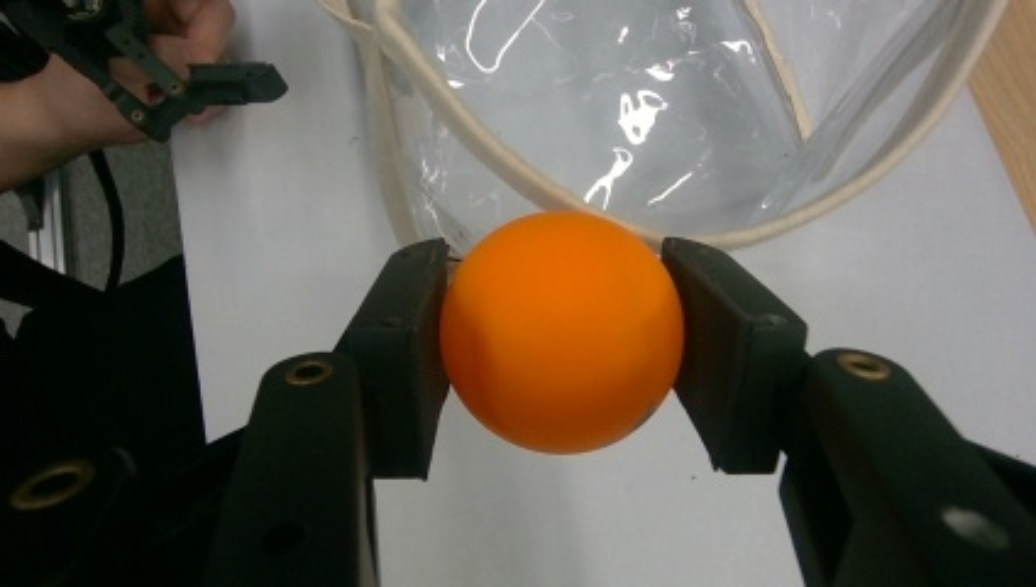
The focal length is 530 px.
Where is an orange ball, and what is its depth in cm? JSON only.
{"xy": [563, 314], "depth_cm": 8.7}
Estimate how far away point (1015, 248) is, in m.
0.283
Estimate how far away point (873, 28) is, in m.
0.300
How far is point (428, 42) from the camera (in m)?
0.351
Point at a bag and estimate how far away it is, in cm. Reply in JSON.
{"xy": [700, 118], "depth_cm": 31.3}
